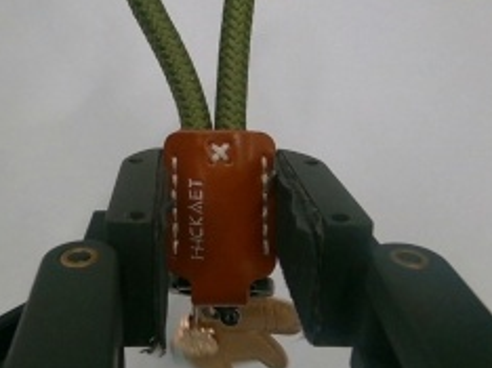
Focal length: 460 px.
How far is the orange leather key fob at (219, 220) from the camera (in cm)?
9.8
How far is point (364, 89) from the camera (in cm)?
21.3
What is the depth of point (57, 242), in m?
0.181
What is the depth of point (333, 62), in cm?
21.3
